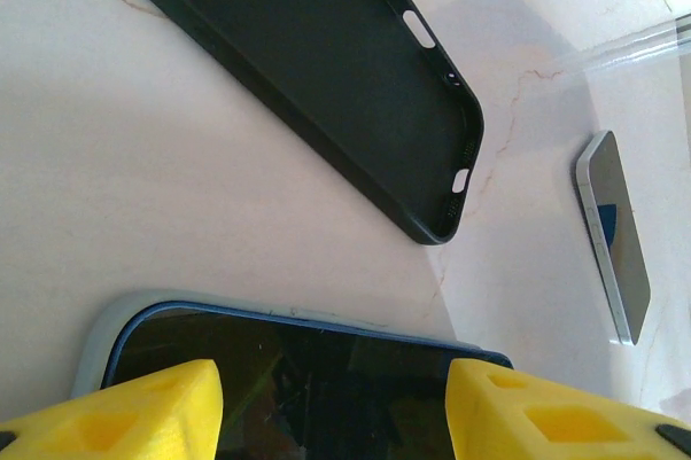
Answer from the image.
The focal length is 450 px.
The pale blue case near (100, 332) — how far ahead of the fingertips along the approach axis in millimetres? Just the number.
5
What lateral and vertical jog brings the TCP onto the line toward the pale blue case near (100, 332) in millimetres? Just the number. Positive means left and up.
[49, 8]
